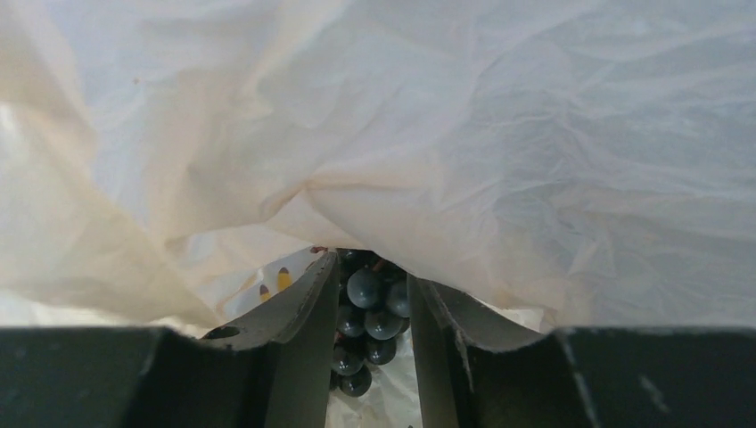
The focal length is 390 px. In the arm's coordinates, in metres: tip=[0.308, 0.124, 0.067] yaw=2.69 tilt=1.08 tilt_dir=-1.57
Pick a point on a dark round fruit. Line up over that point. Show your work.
Dark round fruit: at (382, 321)
Going straight down, the gripper lands at: (395, 257)
Error right in the image ~ -0.012 m
Error up in the image ~ -0.029 m
Image right, in the arm's axes = (cos(yaw), sin(yaw)) = (cos(2.69), sin(2.69)) = (-0.900, 0.436)
Image up, in the arm's axes = (-sin(yaw), cos(yaw)) = (-0.436, -0.900)
Move = error right * image right + error up * image up = -0.012 * (-0.900, 0.436) + (-0.029) * (-0.436, -0.900) = (0.023, 0.021) m
Target = tip + move = (0.308, 0.124) + (0.023, 0.021) = (0.331, 0.145) m
Length of the move = sqrt(0.023**2 + 0.021**2) = 0.031 m
Lined up before the move (within 0.02 m)? 0.031 >= 0.02, so no
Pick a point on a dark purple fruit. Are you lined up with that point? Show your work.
Dark purple fruit: at (379, 348)
Going straight down, the gripper lands at: (395, 257)
Error right in the image ~ -0.020 m
Error up in the image ~ -0.044 m
Image right, in the arm's axes = (cos(yaw), sin(yaw)) = (cos(2.69), sin(2.69)) = (-0.900, 0.436)
Image up, in the arm's axes = (-sin(yaw), cos(yaw)) = (-0.436, -0.900)
Move = error right * image right + error up * image up = -0.020 * (-0.900, 0.436) + (-0.044) * (-0.436, -0.900) = (0.037, 0.031) m
Target = tip + move = (0.308, 0.124) + (0.037, 0.031) = (0.345, 0.155) m
Length of the move = sqrt(0.037**2 + 0.031**2) = 0.048 m
Lined up (within 0.02 m)? 0.048 >= 0.02, so no
